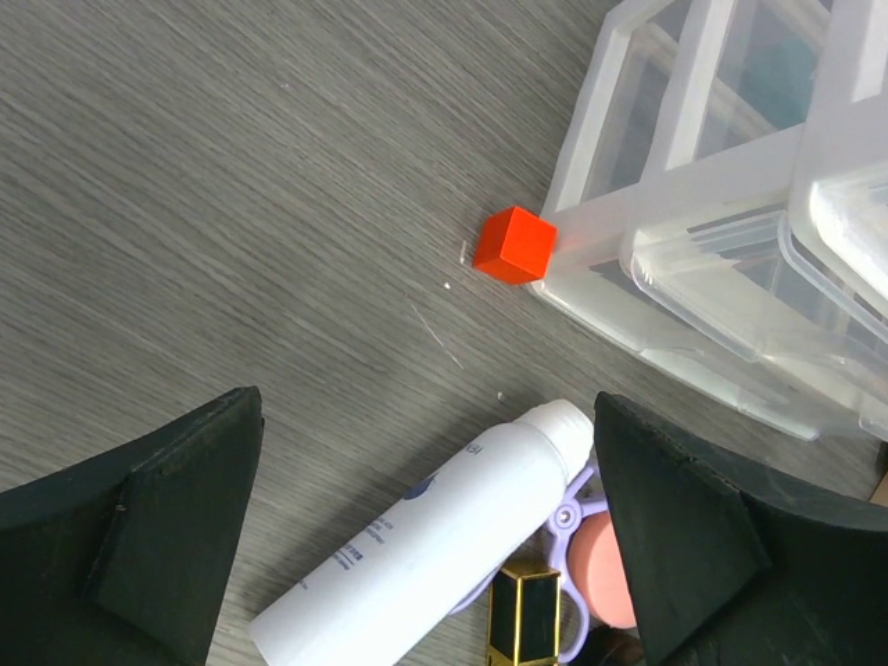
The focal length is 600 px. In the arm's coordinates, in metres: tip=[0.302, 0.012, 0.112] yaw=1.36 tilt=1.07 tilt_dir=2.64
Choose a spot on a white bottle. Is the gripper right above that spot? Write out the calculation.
White bottle: at (369, 602)
Going straight down, the gripper lands at: (314, 409)
Offset right in the picture ≈ 0.011 m
Offset up in the picture ≈ -0.064 m
Picture right, in the arm's axes = (cos(yaw), sin(yaw)) = (cos(1.36), sin(1.36)) = (0.209, 0.978)
Picture up, in the arm's axes = (-sin(yaw), cos(yaw)) = (-0.978, 0.209)
Move = offset right × picture right + offset up × picture up = 0.011 × (0.209, 0.978) + (-0.064) × (-0.978, 0.209) = (0.065, -0.003) m
New position = tip + move = (0.302, 0.012) + (0.065, -0.003) = (0.367, 0.009) m
Distance to move = √(0.065² + (-0.003)²) = 0.065 m
Lined up (within 0.02 m)? 0.065 ≥ 0.02, so no
